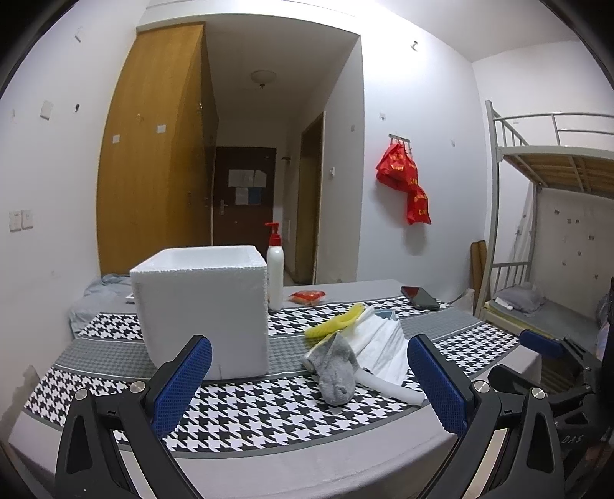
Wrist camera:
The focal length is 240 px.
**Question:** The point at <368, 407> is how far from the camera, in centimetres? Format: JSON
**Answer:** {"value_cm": 25.3}

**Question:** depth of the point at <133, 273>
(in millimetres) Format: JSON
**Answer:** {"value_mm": 220}

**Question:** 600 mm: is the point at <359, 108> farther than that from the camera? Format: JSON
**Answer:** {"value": true}

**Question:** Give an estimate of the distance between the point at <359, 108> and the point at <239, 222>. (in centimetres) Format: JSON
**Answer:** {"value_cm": 288.9}

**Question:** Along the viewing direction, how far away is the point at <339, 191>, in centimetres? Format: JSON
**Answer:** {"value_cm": 186.1}

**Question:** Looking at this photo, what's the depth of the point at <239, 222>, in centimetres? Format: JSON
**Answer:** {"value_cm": 383.6}

